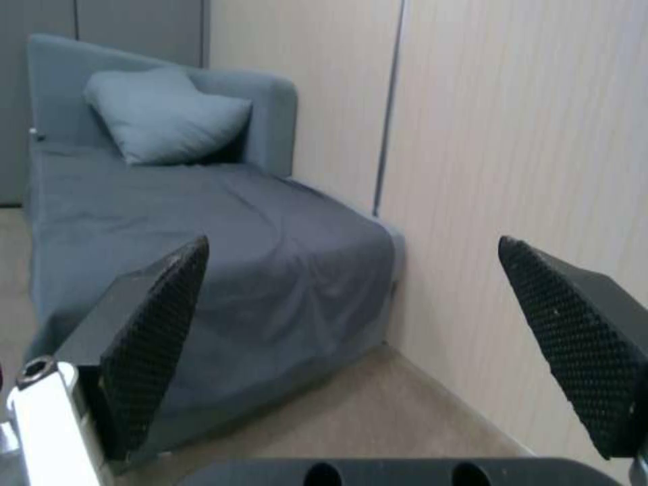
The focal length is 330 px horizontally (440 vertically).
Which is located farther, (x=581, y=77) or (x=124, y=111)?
(x=124, y=111)

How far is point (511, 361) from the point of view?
766 millimetres

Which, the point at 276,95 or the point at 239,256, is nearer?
the point at 239,256

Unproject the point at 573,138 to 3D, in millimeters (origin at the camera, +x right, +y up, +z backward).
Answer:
(487, 153, -632)

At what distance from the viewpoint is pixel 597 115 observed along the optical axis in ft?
1.973

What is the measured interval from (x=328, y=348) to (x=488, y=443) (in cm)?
41.6

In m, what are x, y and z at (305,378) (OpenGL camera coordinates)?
(-0.043, -0.245, -0.796)

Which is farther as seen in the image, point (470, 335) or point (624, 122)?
point (470, 335)

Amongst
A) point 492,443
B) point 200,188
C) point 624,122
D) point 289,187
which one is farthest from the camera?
point 289,187

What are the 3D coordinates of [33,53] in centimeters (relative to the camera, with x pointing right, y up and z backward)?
(-115.5, 56.7, -130.7)

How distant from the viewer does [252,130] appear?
128.1 centimetres

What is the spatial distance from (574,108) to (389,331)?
642mm

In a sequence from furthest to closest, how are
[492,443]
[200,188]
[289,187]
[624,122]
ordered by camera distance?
[289,187] > [200,188] > [492,443] > [624,122]

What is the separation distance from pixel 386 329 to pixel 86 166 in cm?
94.3

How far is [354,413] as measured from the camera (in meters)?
0.782

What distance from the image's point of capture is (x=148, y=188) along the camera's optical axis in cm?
83.3

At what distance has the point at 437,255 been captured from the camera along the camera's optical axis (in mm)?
886

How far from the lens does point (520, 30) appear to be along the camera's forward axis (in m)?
0.680

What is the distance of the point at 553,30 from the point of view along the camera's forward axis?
25.08 inches

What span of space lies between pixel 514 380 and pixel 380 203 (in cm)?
49.7

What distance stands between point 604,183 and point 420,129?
411mm

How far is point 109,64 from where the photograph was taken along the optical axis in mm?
1445

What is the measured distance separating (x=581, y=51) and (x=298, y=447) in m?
0.797
